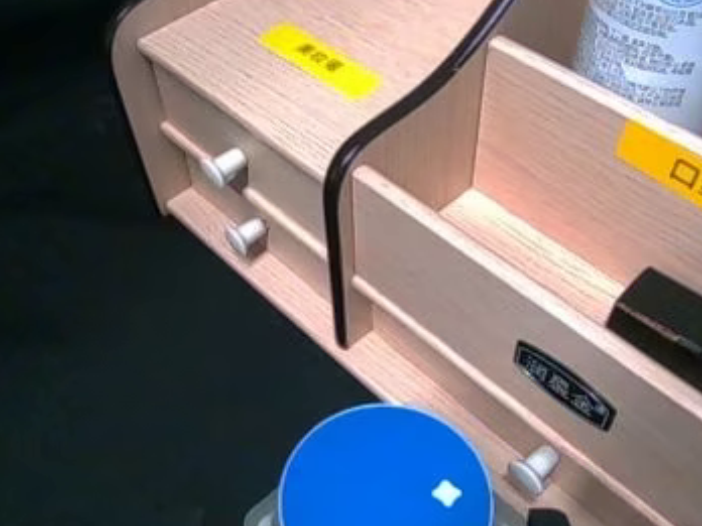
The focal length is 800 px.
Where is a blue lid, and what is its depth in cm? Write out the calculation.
Location: (386, 490)
Opposite edges: (279, 505), (493, 505)
Size in pixels = 493 − 279 = 214 px
Physical size ≈ 5.3 cm
Distance from the camera = focal length × physical size ÷ size in pixels = 800 × 5.3 ÷ 214 = 19.8 cm
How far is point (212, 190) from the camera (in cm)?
31.9
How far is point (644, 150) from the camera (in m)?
0.212
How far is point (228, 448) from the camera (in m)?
0.271
